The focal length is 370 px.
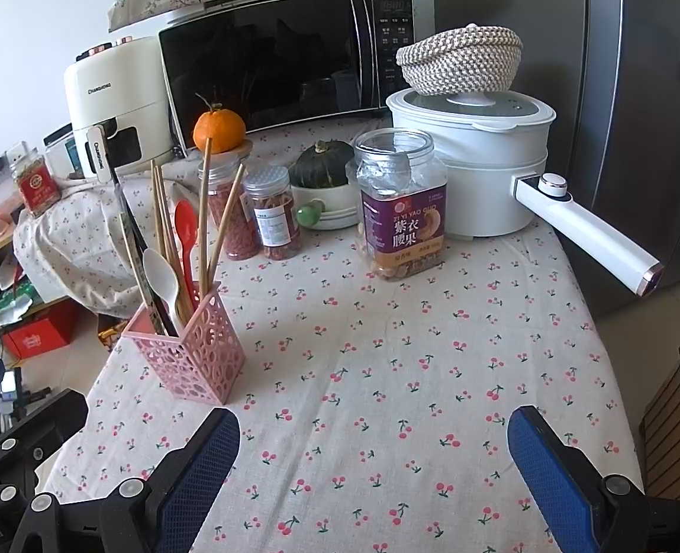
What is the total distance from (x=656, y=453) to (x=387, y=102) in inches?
27.25

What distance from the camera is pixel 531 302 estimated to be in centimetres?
38.2

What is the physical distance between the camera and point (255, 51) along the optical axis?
53.3cm

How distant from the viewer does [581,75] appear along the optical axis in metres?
0.407

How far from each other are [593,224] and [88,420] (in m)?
0.605

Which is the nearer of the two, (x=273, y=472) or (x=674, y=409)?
(x=273, y=472)

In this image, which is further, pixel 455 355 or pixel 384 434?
pixel 455 355

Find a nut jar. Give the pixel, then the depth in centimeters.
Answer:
(403, 209), 38.2 centimeters

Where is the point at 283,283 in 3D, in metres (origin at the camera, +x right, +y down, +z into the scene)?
(-0.072, 0.009, 0.464)

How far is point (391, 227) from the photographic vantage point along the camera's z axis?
391mm

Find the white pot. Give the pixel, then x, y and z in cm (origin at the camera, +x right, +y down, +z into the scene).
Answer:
[480, 162], at (16.3, -13.9, 39.7)

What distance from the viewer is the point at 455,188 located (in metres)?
0.429

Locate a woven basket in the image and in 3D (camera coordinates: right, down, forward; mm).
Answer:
(459, 58), at (136, -268, 368)

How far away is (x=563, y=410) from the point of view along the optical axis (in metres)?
0.270

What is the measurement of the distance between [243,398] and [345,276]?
19.9 centimetres

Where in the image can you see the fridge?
[669,73]

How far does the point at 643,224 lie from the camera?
522 millimetres

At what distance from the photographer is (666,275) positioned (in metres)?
0.669

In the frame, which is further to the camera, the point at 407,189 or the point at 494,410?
the point at 407,189

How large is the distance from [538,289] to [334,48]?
1.695ft

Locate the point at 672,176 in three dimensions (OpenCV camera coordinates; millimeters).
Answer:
(631, -220, 466)
